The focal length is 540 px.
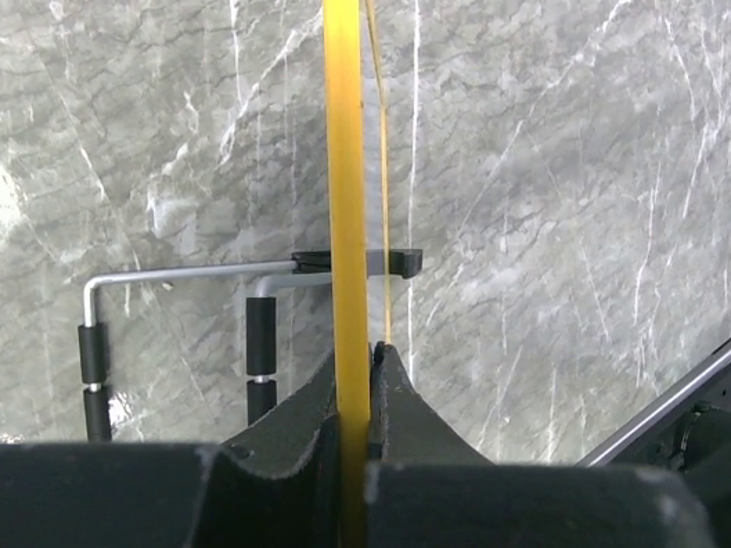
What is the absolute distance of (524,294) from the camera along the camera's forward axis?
37.5cm

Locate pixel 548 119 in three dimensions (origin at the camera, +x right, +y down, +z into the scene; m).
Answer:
(0.127, -0.107, 0.372)

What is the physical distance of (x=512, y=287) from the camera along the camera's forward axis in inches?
14.58

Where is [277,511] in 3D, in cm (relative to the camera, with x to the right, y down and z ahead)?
(-0.8, 2.1, 4.7)

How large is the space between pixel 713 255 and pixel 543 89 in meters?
0.249

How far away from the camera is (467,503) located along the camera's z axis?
31 mm

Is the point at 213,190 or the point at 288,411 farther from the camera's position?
the point at 213,190

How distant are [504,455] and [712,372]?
0.245 metres

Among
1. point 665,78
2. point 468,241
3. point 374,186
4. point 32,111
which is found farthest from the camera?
point 665,78

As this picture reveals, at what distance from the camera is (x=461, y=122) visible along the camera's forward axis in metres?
0.340

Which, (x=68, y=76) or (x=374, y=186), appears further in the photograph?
(x=374, y=186)

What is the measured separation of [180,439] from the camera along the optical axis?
0.278 meters

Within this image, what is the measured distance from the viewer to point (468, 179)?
13.60 inches

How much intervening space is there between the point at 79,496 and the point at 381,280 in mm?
291

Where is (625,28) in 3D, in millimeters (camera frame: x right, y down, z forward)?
(194, -184, 399)

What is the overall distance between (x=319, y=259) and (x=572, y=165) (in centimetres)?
20.8

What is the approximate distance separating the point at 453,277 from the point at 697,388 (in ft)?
0.952

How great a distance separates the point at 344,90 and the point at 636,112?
0.402 meters

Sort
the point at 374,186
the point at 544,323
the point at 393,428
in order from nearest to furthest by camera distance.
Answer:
the point at 393,428 < the point at 374,186 < the point at 544,323

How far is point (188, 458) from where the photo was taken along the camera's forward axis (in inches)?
1.36

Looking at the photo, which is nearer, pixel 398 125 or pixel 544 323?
pixel 398 125

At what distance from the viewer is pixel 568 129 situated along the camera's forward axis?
1.251 ft

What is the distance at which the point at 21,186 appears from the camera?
24.0cm
